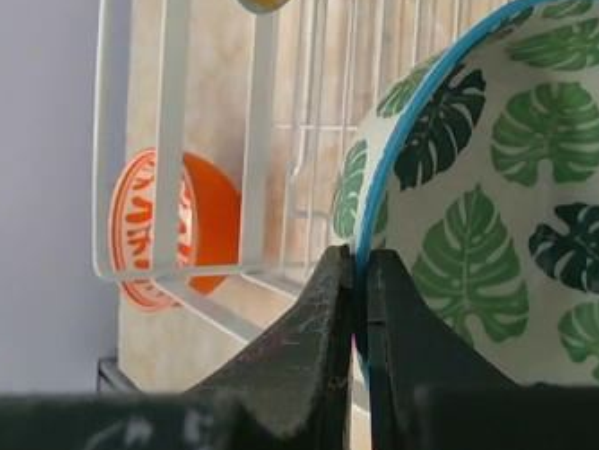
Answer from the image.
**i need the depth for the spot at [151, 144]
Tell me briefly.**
In this image, the depth of the spot at [151, 144] is roughly 28.7 in.

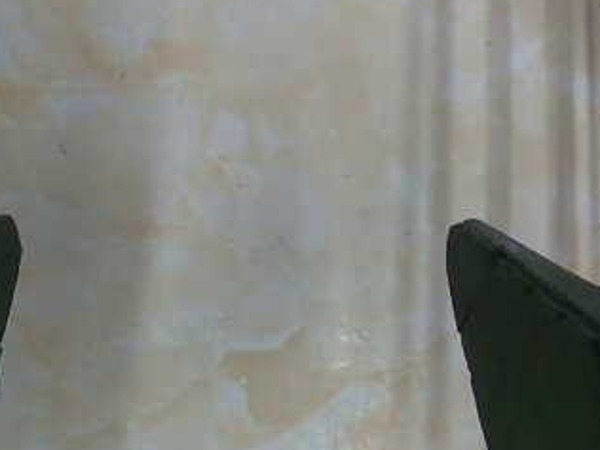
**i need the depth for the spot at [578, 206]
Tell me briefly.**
In this image, the depth of the spot at [578, 206] is roughly 11.3 in.

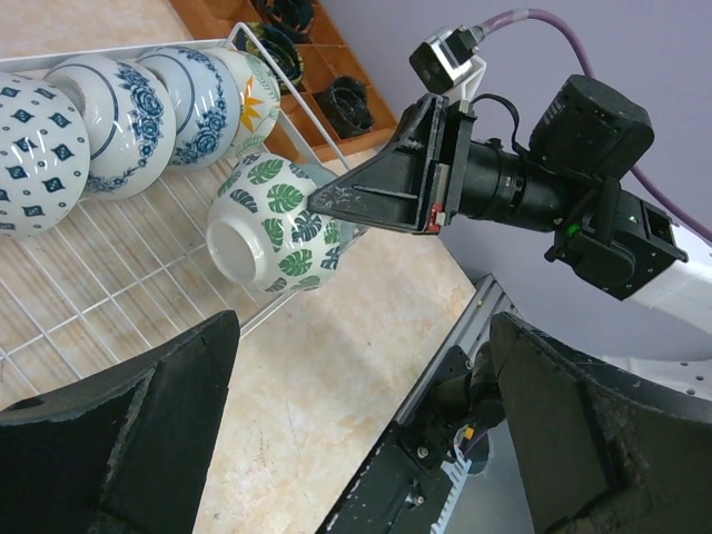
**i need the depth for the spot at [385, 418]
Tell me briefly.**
In this image, the depth of the spot at [385, 418] is roughly 21.0 in.

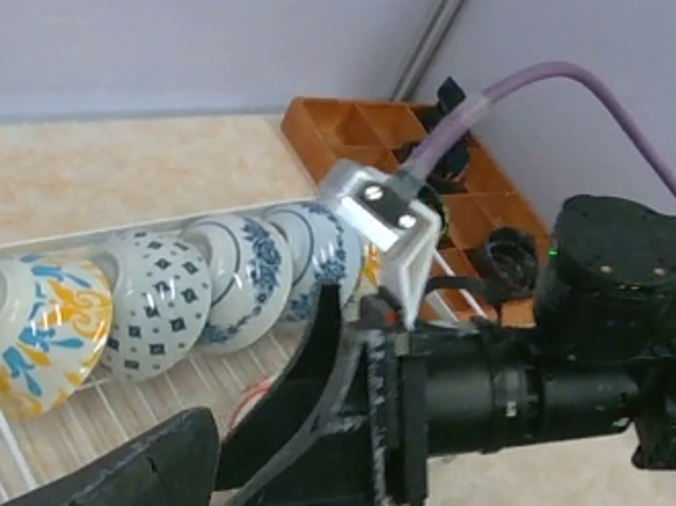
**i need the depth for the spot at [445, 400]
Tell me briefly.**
In this image, the depth of the spot at [445, 400] is roughly 13.6 in.

